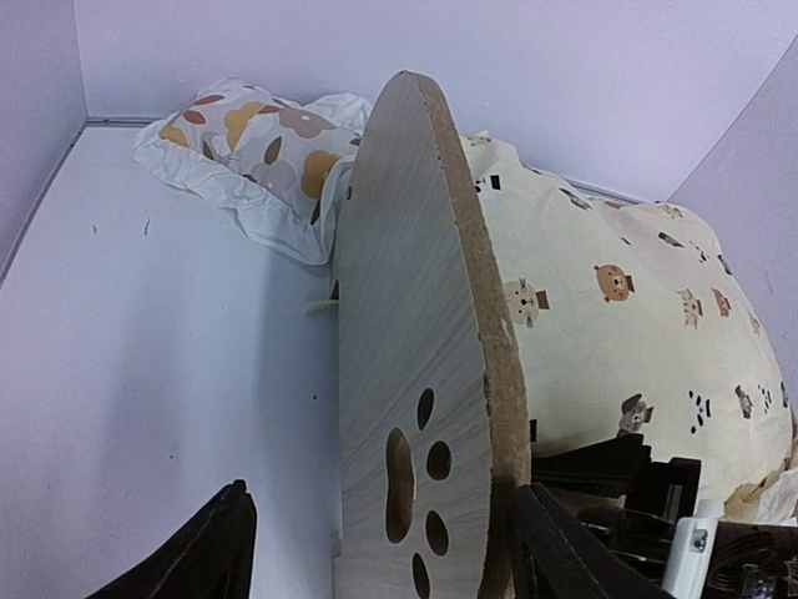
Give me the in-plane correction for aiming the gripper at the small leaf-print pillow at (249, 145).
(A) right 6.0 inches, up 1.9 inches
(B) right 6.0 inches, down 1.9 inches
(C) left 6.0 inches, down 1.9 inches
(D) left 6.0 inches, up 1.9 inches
D
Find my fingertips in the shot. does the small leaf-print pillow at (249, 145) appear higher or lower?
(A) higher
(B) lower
A
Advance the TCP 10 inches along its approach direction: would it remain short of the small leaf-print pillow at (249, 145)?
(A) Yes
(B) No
A
